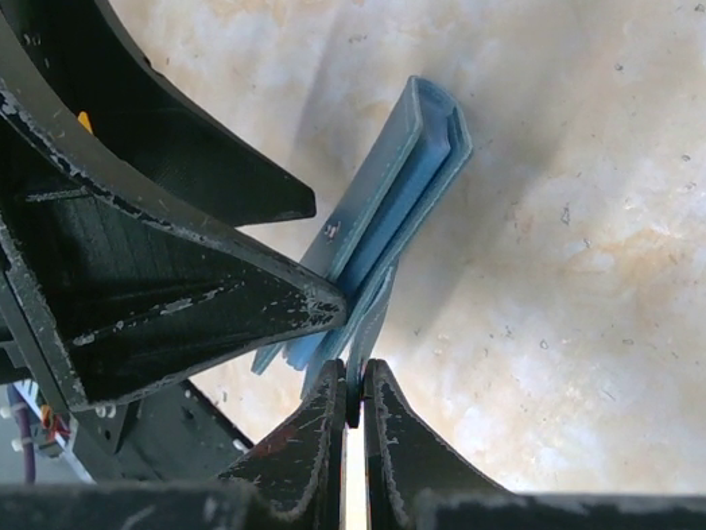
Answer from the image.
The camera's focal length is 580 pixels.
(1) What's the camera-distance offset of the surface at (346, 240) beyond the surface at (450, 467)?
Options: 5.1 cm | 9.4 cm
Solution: 9.4 cm
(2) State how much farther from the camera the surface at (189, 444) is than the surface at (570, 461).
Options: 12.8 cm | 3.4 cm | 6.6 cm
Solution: 12.8 cm
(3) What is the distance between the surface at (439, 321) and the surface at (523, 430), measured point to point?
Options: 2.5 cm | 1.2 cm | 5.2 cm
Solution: 5.2 cm
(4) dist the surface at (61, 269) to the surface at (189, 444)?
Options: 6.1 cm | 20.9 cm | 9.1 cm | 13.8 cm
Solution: 20.9 cm
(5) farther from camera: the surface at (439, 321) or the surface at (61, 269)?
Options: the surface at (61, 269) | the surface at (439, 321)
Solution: the surface at (439, 321)
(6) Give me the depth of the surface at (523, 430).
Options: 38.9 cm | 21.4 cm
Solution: 21.4 cm
